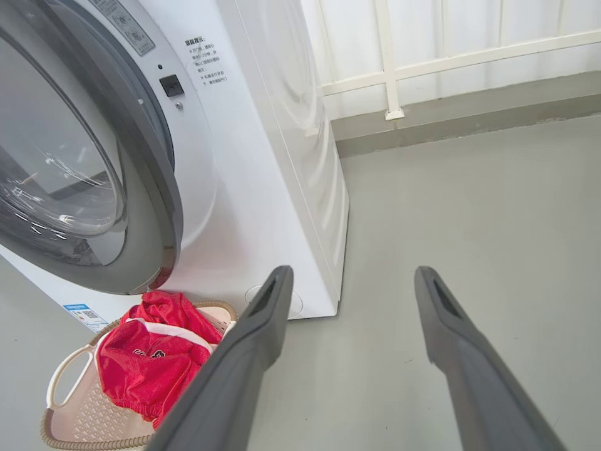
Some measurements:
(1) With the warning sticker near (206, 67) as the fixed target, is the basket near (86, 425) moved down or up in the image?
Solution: up
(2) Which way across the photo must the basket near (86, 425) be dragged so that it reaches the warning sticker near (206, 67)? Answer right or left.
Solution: right
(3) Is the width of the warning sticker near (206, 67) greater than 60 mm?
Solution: no
